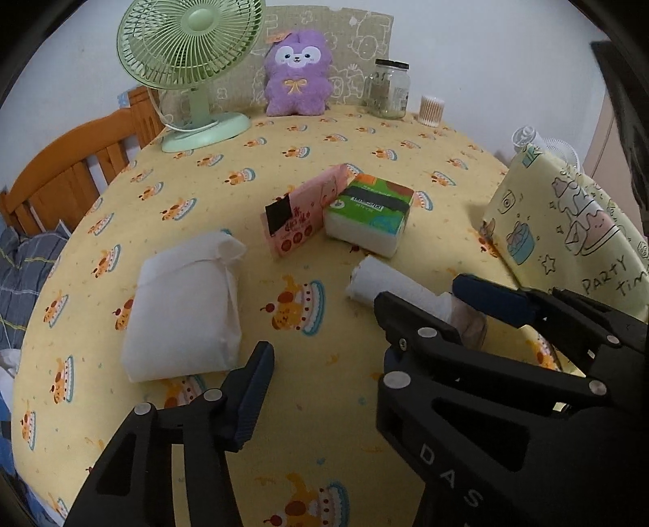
Query: I'm about to grab the green tissue pack seen at x=370, y=212. How wide is it?
Options: 0.05 m | 0.03 m
Result: 0.05 m
Query: Of the two, the purple plush toy seen at x=297, y=75 and the cotton-swab tub seen at x=431, y=110, which one is farther back?
Options: the purple plush toy | the cotton-swab tub
Result: the cotton-swab tub
Query: Of the yellow cake-print tablecloth seen at x=316, y=162 and the pink tissue pack seen at x=301, y=212, which sits deeper in the scene?
Options: the pink tissue pack | the yellow cake-print tablecloth
Result: the yellow cake-print tablecloth
Query: How far would I have to move to get from the green tissue pack seen at x=370, y=212 to the cotton-swab tub seen at x=431, y=110 in a straight line?
Options: 0.47 m | 2.15 m | 1.01 m | 0.22 m
Result: 0.47 m
